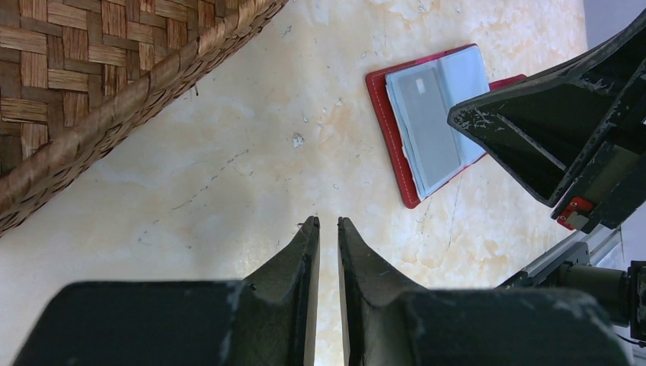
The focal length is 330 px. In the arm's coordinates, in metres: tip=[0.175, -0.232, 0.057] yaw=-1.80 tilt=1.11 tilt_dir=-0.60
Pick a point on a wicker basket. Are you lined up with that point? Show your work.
Wicker basket: pixel (101, 57)
Spot straight below the gripper: (279, 224)
Error right in the image ≈ -0.089 m
Error up in the image ≈ 0.070 m
Image right, in the arm's axes = (cos(yaw), sin(yaw)) = (cos(-1.80), sin(-1.80)) = (-0.227, -0.974)
Image up, in the arm's axes = (-sin(yaw), cos(yaw)) = (0.974, -0.227)
Move = error right · image right + error up · image up = -0.089 · (-0.227, -0.974) + 0.070 · (0.974, -0.227) = (0.088, 0.071) m
Goal = tip + move = (0.175, -0.232) + (0.088, 0.071) = (0.263, -0.161) m
Length of the move = √(0.088² + 0.071²) = 0.113 m
Lined up (within 0.02 m)? 0.113 ≥ 0.02, so no
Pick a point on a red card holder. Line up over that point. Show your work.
Red card holder: pixel (375, 78)
Spot straight below the gripper: (279, 224)
Error right in the image ≈ 0.069 m
Error up in the image ≈ 0.102 m
Image right, in the arm's axes = (cos(yaw), sin(yaw)) = (cos(-1.80), sin(-1.80)) = (-0.227, -0.974)
Image up, in the arm's axes = (-sin(yaw), cos(yaw)) = (0.974, -0.227)
Move = error right · image right + error up · image up = 0.069 · (-0.227, -0.974) + 0.102 · (0.974, -0.227) = (0.084, -0.090) m
Goal = tip + move = (0.175, -0.232) + (0.084, -0.090) = (0.259, -0.322) m
Length of the move = √(0.084² + (-0.090)²) = 0.123 m
Lined up to begin with (within 0.02 m)? 0.123 ≥ 0.02, so no
